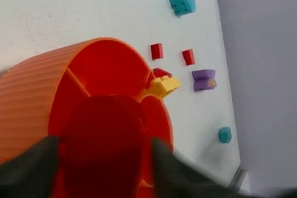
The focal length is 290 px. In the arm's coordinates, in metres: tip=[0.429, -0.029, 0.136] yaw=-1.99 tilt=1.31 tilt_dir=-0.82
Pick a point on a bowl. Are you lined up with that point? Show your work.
Bowl: pixel (17, 115)
Where the gripper would land if lowered straight down: (101, 142)
Gap right in the image: about -0.017 m
Gap up in the image: about 0.016 m
Image right, in the arm's axes = (cos(yaw), sin(yaw)) = (cos(-1.99), sin(-1.99)) = (-0.407, -0.913)
Image up, in the arm's axes = (-sin(yaw), cos(yaw)) = (0.913, -0.407)
Move = gap right * image right + gap up * image up = -0.017 * (-0.407, -0.913) + 0.016 * (0.913, -0.407) = (0.022, 0.009) m
Target = tip + move = (0.429, -0.029) + (0.022, 0.009) = (0.451, -0.020) m
Length of the move = sqrt(0.022^2 + 0.009^2) = 0.024 m
Lined up (within 0.02 m)? 0.024 >= 0.02, so no
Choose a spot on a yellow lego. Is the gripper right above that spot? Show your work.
Yellow lego: pixel (163, 84)
Where the gripper would land if lowered straight down: (101, 142)
Gap right in the image: about 0.082 m
Gap up in the image: about 0.051 m
Image right, in the arm's axes = (cos(yaw), sin(yaw)) = (cos(-1.99), sin(-1.99)) = (-0.407, -0.913)
Image up, in the arm's axes = (-sin(yaw), cos(yaw)) = (0.913, -0.407)
Move = gap right * image right + gap up * image up = 0.082 * (-0.407, -0.913) + 0.051 * (0.913, -0.407) = (0.013, -0.096) m
Target = tip + move = (0.429, -0.029) + (0.013, -0.096) = (0.442, -0.125) m
Length of the move = sqrt(0.013^2 + (-0.096)^2) = 0.097 m
Lined up (within 0.02 m)? 0.097 >= 0.02, so no
